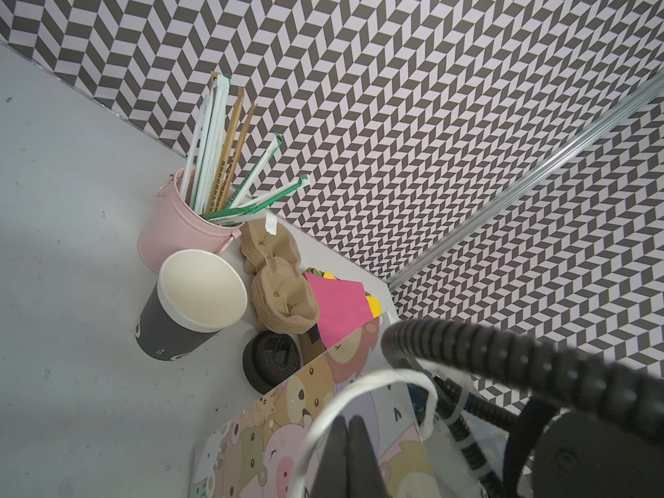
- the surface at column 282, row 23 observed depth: 19.5 inches
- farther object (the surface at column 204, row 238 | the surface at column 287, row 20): The surface at column 287, row 20
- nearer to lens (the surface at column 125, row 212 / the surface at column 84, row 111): The surface at column 125, row 212
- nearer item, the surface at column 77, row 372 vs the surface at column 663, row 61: The surface at column 77, row 372
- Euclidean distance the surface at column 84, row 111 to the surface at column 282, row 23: 13.6 inches
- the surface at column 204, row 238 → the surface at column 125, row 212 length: 5.7 inches
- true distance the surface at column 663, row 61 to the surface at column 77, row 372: 47.8 inches
